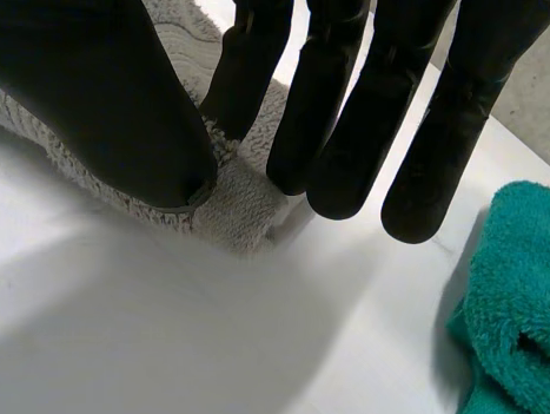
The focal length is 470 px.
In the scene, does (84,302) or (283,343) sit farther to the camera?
(283,343)

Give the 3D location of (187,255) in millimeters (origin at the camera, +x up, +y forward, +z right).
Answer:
(-17, 166, -31)

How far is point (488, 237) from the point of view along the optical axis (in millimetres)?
234

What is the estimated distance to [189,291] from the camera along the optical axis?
157 millimetres

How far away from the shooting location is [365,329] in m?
0.192

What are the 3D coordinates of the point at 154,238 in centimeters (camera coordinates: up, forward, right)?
(-1.1, 16.3, -4.2)

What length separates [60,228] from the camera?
0.147m

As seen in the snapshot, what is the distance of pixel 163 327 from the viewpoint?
0.473ft

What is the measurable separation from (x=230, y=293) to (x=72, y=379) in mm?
61

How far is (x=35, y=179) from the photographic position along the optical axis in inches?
6.07

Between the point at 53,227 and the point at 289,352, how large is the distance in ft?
0.294

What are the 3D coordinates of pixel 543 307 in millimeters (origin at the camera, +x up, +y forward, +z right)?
(-35, 158, 93)

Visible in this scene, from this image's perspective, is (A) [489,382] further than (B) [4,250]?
Yes

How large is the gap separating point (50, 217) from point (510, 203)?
0.246 metres

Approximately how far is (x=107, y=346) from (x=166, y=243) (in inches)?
1.70

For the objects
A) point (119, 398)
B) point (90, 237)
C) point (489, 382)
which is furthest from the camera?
point (489, 382)

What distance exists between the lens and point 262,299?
0.173 m

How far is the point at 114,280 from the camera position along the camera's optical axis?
14.6 cm

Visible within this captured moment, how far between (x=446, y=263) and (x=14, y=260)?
0.218 metres

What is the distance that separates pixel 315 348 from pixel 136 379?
68mm

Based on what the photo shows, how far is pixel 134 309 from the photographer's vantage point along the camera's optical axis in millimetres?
143

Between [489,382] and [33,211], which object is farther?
[489,382]

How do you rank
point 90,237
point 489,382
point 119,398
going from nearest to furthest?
1. point 119,398
2. point 90,237
3. point 489,382
